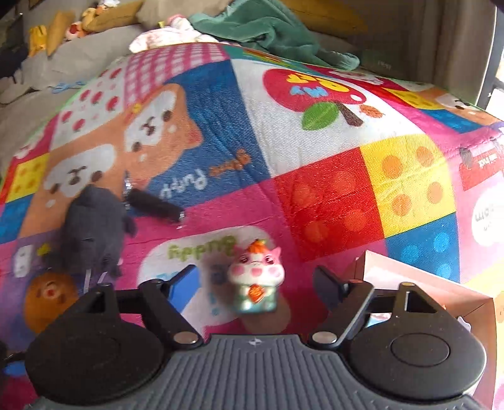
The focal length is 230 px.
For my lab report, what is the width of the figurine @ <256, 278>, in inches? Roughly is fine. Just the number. 2
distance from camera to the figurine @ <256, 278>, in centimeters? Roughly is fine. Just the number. 19
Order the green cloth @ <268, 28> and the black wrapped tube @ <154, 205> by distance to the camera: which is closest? black wrapped tube
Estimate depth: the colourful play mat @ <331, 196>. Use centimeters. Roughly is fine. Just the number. 23
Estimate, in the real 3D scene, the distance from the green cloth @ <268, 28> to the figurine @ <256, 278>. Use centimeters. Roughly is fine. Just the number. 67
